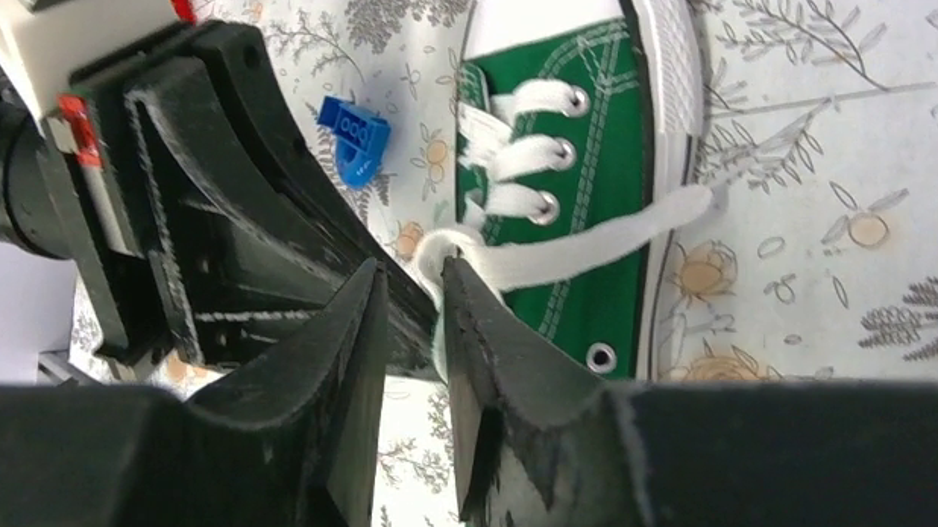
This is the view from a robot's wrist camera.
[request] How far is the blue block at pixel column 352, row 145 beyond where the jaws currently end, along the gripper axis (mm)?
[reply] Approximately 141 mm.
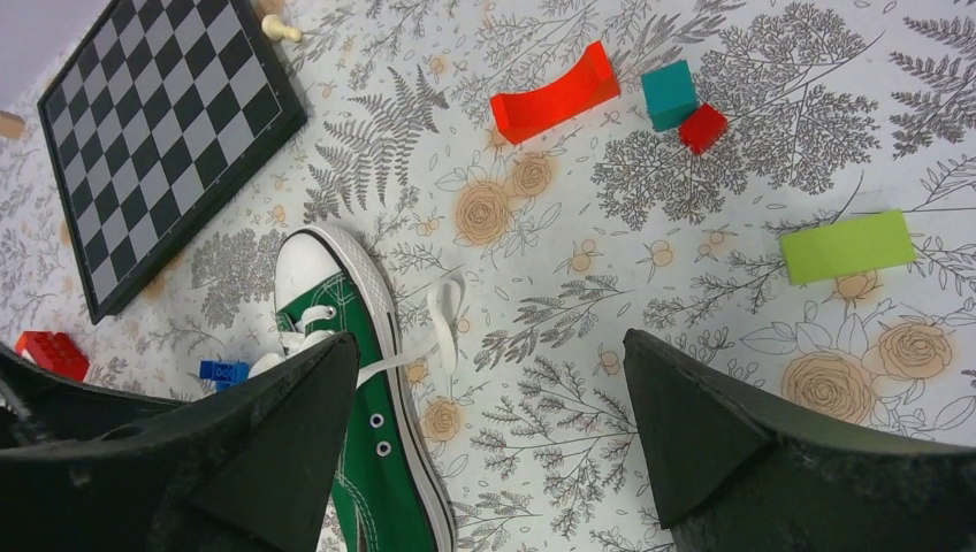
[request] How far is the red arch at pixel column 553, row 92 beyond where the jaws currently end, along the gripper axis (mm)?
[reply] Approximately 213 mm.
